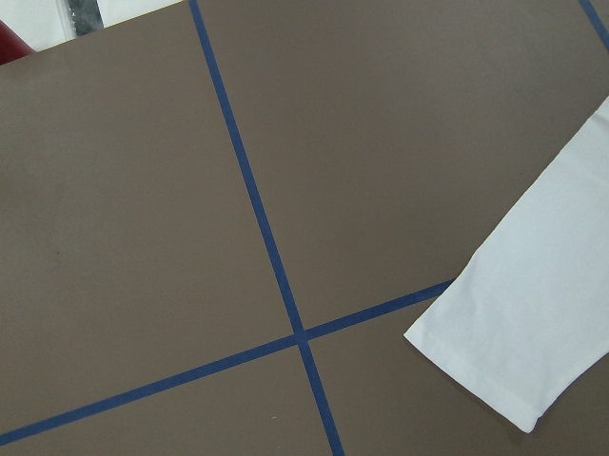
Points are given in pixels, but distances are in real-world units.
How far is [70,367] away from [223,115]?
29.3 cm

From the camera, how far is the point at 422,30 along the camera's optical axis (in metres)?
0.48

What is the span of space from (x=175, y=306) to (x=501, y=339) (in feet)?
1.00

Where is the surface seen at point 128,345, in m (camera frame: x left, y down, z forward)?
(0.169, 0.110, 0.424)

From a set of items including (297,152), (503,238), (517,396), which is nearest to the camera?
(517,396)

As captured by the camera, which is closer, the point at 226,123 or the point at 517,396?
the point at 517,396

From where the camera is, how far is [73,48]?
0.50 m

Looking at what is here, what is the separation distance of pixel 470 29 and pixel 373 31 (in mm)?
103

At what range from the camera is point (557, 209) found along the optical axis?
0.42 m

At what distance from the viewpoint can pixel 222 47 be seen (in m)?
0.49

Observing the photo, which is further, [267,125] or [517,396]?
[267,125]

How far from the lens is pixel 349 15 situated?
0.49 meters

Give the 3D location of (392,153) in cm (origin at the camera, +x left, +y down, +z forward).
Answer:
(-8.9, -7.8, 44.8)

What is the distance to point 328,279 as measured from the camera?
42.5 centimetres

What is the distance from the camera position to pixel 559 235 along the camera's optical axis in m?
0.42

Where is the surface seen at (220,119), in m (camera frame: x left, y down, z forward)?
(0.090, -0.119, 0.471)

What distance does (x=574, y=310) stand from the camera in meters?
0.40

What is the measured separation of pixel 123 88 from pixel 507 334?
1.532ft

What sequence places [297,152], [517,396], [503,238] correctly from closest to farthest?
[517,396]
[503,238]
[297,152]

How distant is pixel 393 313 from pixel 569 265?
0.17 meters

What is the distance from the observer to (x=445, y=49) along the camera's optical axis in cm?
46.9

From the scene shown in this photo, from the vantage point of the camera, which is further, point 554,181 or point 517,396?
point 554,181

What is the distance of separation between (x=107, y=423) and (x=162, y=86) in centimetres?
34.6
